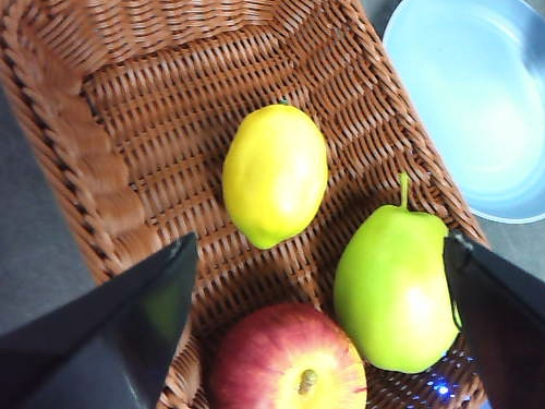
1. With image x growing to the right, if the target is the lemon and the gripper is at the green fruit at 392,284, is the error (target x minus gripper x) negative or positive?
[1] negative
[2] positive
1
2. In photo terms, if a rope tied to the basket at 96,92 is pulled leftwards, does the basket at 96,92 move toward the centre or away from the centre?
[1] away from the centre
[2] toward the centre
1
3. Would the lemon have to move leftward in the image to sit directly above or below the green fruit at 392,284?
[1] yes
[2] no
2
